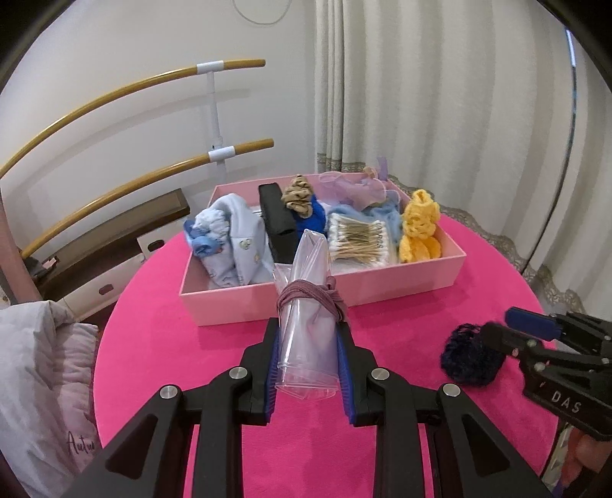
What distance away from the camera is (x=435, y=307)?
7.96 inches

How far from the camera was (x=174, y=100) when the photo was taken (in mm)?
857

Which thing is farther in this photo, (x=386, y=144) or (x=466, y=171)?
(x=386, y=144)

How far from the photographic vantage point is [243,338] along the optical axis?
226mm

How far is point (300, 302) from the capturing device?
11.5 centimetres

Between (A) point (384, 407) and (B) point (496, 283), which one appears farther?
(B) point (496, 283)

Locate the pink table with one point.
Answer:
[191, 364]

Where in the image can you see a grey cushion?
(42, 383)

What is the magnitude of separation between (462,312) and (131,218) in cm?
129.6

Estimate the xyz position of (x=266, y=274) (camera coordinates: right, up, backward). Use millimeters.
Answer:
(-35, -9, -246)

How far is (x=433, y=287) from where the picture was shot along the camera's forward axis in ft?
0.708

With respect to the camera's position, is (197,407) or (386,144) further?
(386,144)

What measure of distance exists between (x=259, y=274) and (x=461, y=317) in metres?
0.210

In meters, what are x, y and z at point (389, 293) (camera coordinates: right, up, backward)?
(0.082, -0.026, -0.208)

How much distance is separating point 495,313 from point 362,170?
1214 mm

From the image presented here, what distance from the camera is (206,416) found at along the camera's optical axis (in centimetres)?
5.5

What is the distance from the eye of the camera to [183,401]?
6.5 centimetres

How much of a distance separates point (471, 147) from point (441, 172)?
211 mm

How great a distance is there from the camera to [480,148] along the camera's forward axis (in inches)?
24.68
